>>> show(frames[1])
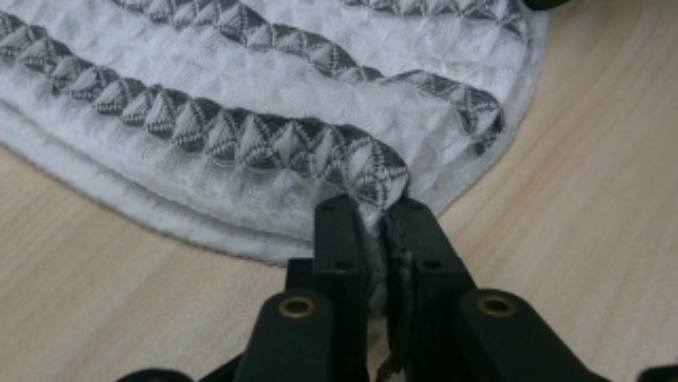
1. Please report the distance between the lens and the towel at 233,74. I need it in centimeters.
13.4 cm
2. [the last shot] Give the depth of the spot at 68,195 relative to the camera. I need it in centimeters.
12.5 cm
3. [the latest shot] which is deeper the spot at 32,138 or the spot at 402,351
the spot at 32,138
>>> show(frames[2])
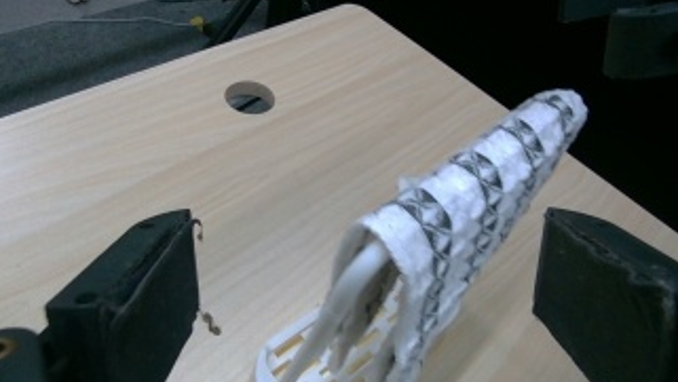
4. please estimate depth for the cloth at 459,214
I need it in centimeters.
15.4 cm
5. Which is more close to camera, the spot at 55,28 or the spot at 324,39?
the spot at 324,39
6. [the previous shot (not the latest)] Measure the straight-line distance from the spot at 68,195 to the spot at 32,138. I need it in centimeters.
2.3 cm
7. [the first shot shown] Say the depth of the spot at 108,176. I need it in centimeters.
12.6 cm
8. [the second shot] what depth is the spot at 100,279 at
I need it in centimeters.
6.5 cm
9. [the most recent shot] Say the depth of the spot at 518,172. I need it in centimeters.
17.9 cm
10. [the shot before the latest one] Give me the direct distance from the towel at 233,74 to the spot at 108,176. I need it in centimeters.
4.5 cm
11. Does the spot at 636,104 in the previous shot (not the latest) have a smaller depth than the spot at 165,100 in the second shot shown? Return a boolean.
true
